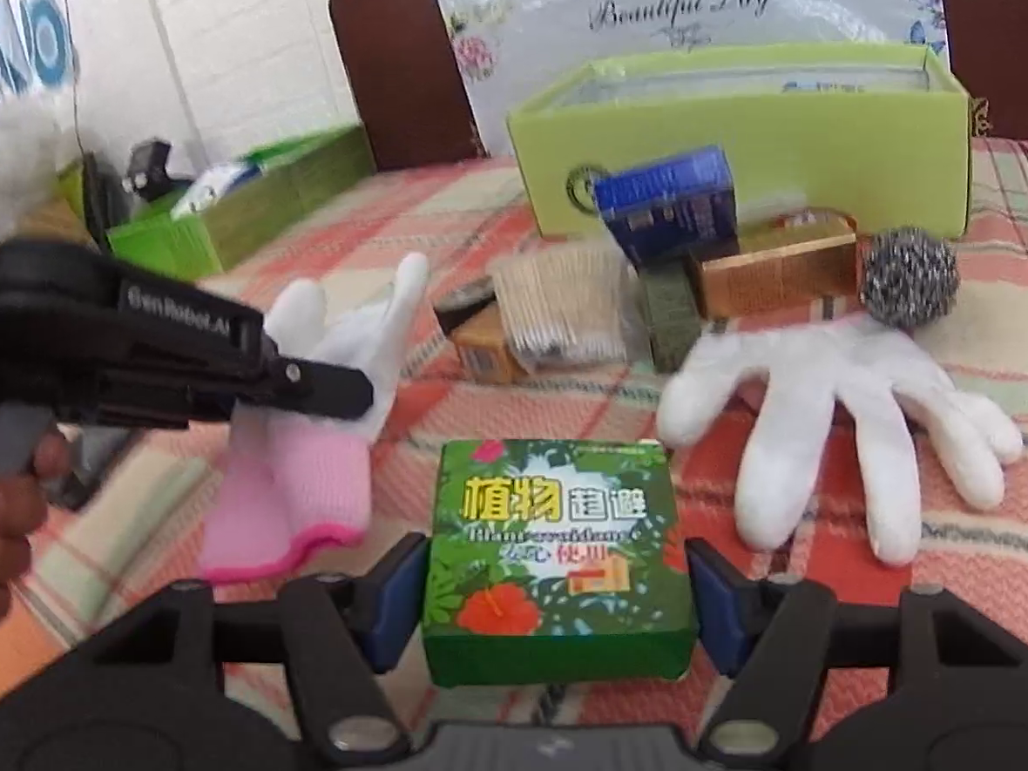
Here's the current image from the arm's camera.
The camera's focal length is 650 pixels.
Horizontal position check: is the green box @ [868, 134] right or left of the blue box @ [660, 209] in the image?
Right.
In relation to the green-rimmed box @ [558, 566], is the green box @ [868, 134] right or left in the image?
Right.
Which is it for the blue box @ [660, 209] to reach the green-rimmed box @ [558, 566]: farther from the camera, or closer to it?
Closer.
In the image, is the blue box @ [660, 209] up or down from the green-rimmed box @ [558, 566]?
Up.
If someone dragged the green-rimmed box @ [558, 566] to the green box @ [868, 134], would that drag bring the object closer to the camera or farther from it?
Farther.
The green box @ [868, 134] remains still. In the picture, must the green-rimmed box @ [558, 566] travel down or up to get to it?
Up.
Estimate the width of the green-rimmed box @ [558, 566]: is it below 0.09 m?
Yes.
